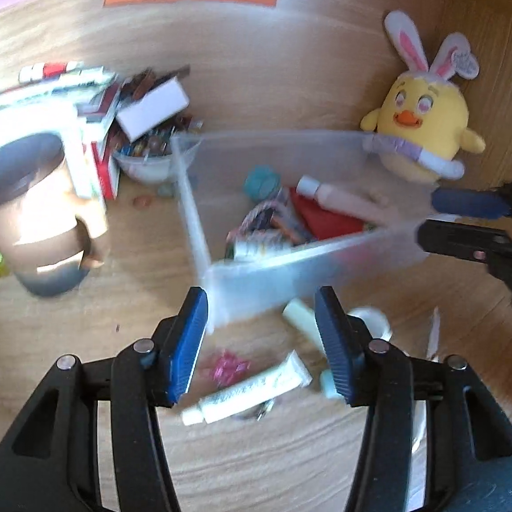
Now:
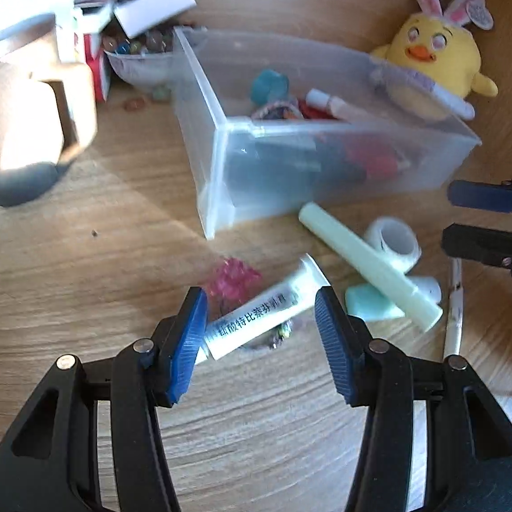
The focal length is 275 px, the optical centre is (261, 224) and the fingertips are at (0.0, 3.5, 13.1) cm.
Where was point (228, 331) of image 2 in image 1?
[221, 401]
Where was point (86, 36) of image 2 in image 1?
[93, 144]
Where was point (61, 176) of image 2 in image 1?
[85, 274]
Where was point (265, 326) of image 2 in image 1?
[253, 401]
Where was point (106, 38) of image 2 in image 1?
[111, 136]
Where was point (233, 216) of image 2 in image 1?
[228, 316]
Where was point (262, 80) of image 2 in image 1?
[254, 177]
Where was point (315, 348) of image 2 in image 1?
[295, 416]
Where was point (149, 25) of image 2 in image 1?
[148, 128]
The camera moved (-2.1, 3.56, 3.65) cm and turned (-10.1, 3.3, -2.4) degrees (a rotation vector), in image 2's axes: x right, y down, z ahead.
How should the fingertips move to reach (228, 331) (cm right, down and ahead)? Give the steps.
In image 1: (221, 401)
Lens distortion: too large to triangulate
Estimated depth ≈ 11.5 cm
Right of the camera ≈ -1.5 cm
Down from the camera ≈ 4.7 cm
Offset = (right, down, depth) - fingertips = (-1.5, 4.7, 11.5) - (0.0, 3.5, 13.1) = (-1.5, 1.2, -1.6) cm
If I closed now, would that point be between the fingertips? yes
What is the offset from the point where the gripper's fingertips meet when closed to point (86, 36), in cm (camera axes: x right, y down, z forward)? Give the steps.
In image 1: (93, 144)
Lens distortion: too large to triangulate
Estimated depth ≈ 14.9 cm
Right of the camera ≈ -14.1 cm
Down from the camera ≈ -15.2 cm
Offset = (right, down, depth) - fingertips = (-14.1, -15.2, 14.9) - (0.0, 3.5, 13.1) = (-14.1, -18.7, 1.8) cm
If I closed now, would that point be between the fingertips? no
